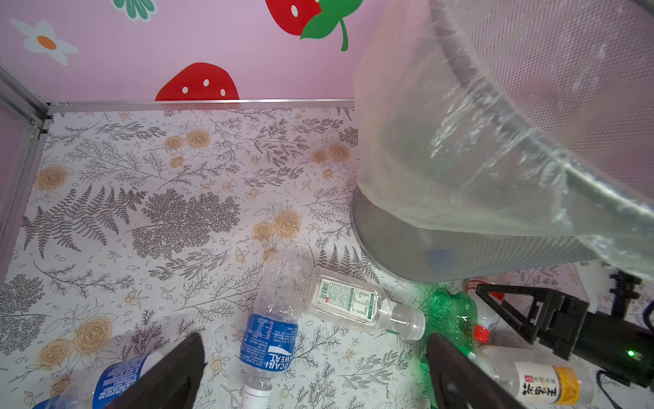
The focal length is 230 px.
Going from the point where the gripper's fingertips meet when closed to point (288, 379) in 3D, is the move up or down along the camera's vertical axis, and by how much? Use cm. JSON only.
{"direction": "down", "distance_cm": 15.0}

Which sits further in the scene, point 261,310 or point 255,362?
point 261,310

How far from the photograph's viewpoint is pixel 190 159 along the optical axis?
0.396 metres

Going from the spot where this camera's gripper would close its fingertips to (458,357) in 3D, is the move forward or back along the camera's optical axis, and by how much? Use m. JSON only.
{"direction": "back", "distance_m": 0.017}

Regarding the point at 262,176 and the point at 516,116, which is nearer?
the point at 516,116

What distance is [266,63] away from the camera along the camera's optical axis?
426 millimetres

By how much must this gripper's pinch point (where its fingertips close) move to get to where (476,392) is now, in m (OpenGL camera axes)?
(0.046, 0.003, 0.029)

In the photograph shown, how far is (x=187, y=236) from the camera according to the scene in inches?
13.70

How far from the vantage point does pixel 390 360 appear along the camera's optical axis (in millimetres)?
324

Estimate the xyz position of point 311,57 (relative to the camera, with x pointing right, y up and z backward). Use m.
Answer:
(-0.013, 0.277, -0.431)

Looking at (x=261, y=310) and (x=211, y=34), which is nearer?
(x=261, y=310)

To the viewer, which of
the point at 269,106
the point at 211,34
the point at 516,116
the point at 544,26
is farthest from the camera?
the point at 269,106

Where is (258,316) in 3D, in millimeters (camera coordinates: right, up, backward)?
(-71, -112, -271)

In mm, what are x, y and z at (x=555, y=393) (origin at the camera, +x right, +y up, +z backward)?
(299, -209, -287)

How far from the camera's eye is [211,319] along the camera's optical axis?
0.313m

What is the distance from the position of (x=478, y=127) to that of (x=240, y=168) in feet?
1.185

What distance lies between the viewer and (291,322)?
0.902 ft

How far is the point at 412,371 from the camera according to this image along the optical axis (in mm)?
323

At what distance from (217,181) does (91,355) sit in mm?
262

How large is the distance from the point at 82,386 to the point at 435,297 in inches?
17.74

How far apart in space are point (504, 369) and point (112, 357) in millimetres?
493

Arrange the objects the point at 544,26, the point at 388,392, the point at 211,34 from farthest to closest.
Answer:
the point at 211,34 > the point at 388,392 > the point at 544,26

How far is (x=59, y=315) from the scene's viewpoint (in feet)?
0.955

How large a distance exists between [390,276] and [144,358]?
1.094 feet

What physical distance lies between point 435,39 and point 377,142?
64 millimetres

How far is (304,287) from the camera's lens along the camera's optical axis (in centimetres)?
30.8

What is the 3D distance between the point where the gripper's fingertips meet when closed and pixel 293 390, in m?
0.260
